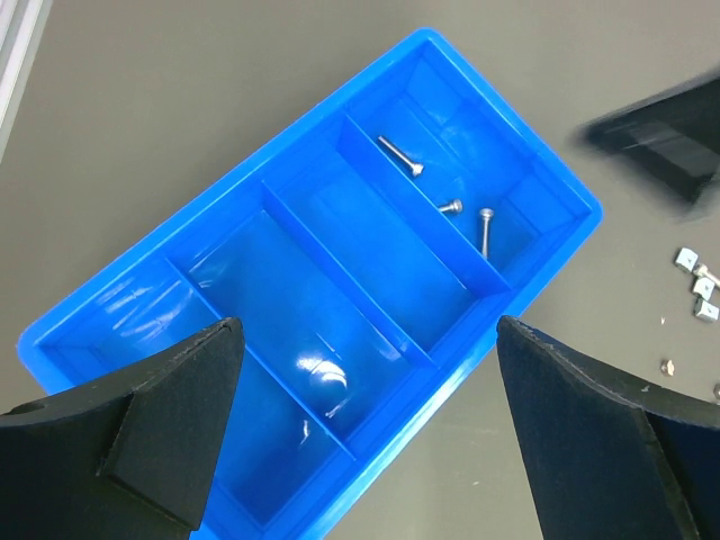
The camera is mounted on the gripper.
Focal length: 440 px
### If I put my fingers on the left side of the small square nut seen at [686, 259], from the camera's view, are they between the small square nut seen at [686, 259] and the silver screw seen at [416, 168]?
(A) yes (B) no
A

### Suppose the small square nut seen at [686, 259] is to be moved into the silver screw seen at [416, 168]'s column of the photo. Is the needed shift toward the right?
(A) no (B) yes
A

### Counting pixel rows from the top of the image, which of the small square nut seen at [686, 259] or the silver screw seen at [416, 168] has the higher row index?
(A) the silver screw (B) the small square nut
B

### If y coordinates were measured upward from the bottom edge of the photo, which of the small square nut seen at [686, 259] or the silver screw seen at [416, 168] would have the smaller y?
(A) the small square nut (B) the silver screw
A

